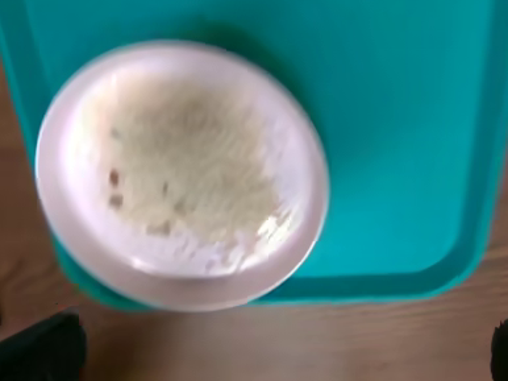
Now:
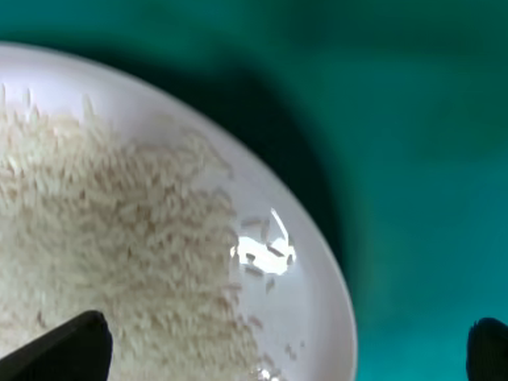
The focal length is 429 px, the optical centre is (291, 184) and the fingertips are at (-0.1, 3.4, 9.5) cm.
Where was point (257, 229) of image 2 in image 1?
[271, 123]
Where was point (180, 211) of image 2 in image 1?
[233, 118]
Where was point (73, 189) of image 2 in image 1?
[181, 114]
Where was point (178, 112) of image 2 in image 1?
[231, 68]
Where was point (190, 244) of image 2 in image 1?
[239, 136]
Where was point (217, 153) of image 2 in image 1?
[250, 86]
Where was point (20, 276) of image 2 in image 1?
[152, 168]
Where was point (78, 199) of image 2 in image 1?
[184, 120]
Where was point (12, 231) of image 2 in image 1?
[150, 142]
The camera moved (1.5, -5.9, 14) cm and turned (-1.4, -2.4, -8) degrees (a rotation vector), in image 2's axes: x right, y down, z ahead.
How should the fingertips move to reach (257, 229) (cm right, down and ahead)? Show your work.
Same point in image 1: (271, 123)
Lens distortion: small
With the camera's turn undone = (271, 123) rotated by (1.4, 2.4, 8) degrees = (298, 111)
Disparity in y = 111 − 229 = -118 px
Pixels from centre = 111 − 184 = -73 px
Depth = (focal length × move down − pixels from centre × move ahead) ÷ disparity = (429 × (-5.9) − (-73) × 14) ÷ (-118) = (-2531.1 − (-1022)) ÷ (-118) = -1509.1 ÷ (-118) = 12.8 cm
Right of the camera = (x − centre x) × depth ÷ focal length = (257 − 291) × 12.8 ÷ 429 = -1.0 cm
Down from the camera = (y − centre y) × depth ÷ focal length = (229 − 184) × 12.8 ÷ 429 = 1.3 cm
Offset = (right, down, depth) − fingertips = (-1.0, 1.3, 12.8) − (-0.1, 3.4, 9.5) = (-0.9, -2.1, 3.3) cm
Would closing now pinch that exact spot? no
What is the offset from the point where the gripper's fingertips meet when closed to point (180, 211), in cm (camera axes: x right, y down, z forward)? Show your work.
Same point in image 1: (233, 118)
Lens distortion: small
With the camera's turn undone = (233, 118) rotated by (1.4, 2.4, 8) degrees = (261, 101)
Disparity in y = 101 − 211 = -110 px
Pixels from centre = 101 − 184 = -83 px
Depth = (focal length × move down − pixels from centre × move ahead) ÷ disparity = (429 × (-5.9) − (-83) × 14) ÷ (-110) = (-2531.1 − (-1162)) ÷ (-110) = -1369.1 ÷ (-110) = 12.4 cm
Right of the camera = (x − centre x) × depth ÷ focal length = (180 − 291) × 12.4 ÷ 429 = -3.2 cm
Down from the camera = (y − centre y) × depth ÷ focal length = (211 − 184) × 12.4 ÷ 429 = 0.8 cm
Offset = (right, down, depth) − fingertips = (-3.2, 0.8, 12.4) − (-0.1, 3.4, 9.5) = (-3.1, -2.6, 2.9) cm
Would closing now pinch that exact spot? no
